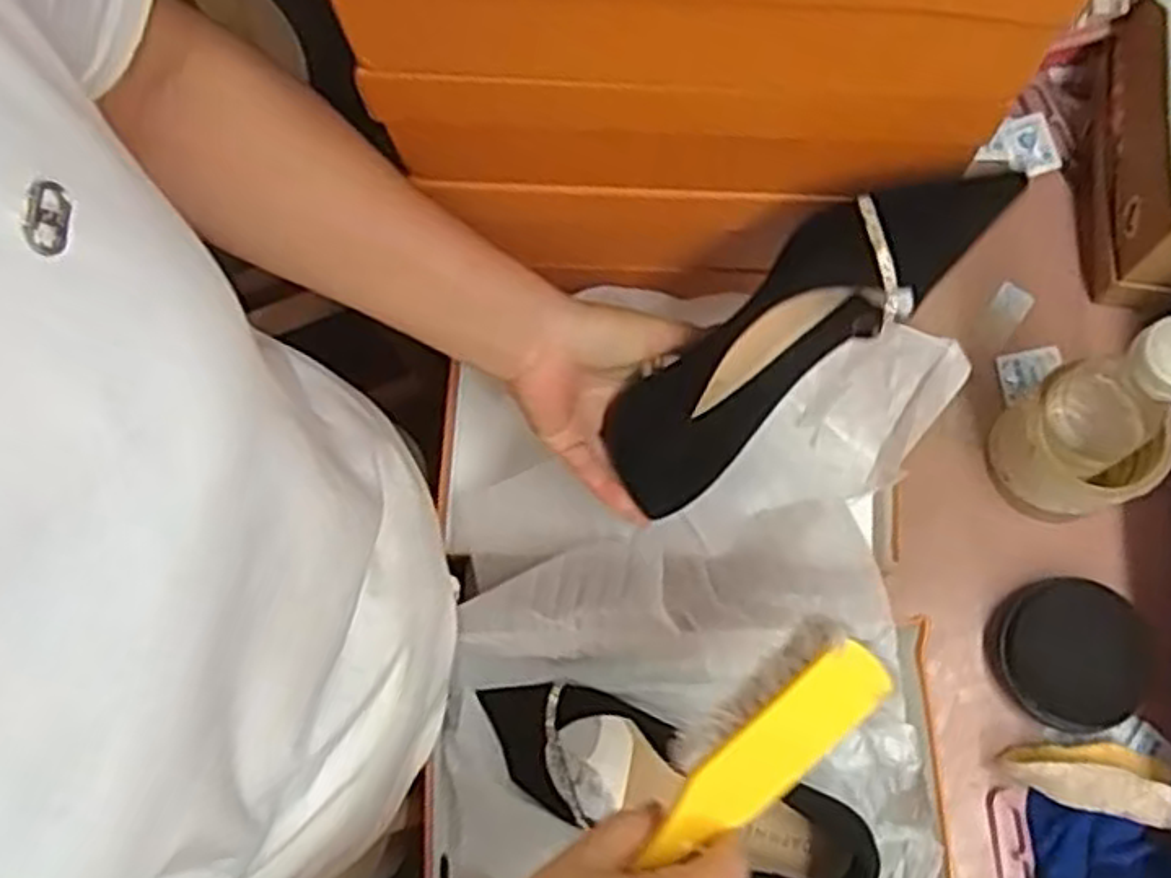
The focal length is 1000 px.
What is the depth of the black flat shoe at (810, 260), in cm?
54.5
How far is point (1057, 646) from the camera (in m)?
0.61
